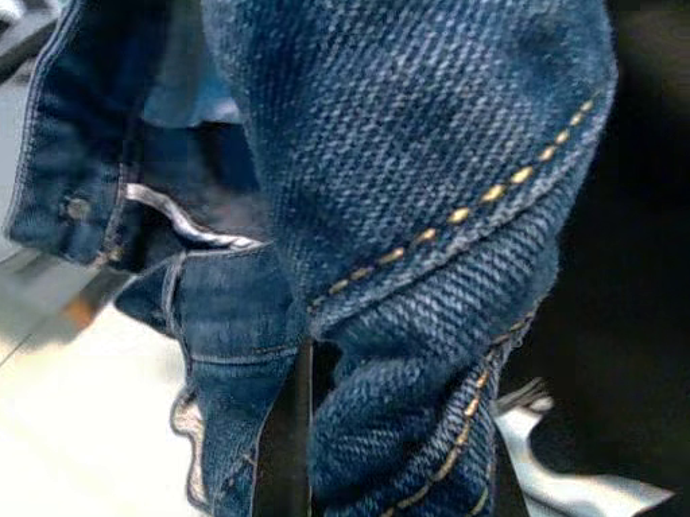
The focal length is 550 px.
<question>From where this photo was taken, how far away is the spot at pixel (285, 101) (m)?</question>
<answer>around 0.061 m</answer>
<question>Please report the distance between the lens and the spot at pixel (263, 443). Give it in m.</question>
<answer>around 0.072 m</answer>
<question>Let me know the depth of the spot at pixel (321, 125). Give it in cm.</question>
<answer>around 6.0 cm</answer>
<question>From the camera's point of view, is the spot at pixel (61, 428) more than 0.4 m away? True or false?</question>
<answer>true</answer>
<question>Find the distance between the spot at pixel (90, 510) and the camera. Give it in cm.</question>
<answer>around 82.5 cm</answer>
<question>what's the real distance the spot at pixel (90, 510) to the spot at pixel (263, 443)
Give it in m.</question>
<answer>around 0.918 m</answer>
